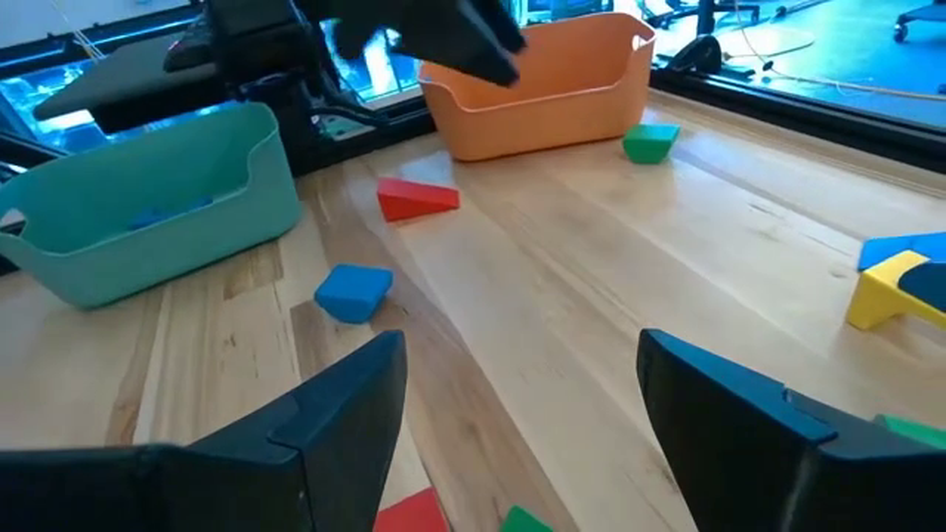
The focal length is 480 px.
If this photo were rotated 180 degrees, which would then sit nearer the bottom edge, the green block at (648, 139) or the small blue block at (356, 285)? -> The green block
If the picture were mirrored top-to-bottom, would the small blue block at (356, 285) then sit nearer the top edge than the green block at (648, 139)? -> Yes
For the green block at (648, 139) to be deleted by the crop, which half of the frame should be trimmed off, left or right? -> Right
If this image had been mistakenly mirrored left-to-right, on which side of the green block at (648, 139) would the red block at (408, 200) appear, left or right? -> Right
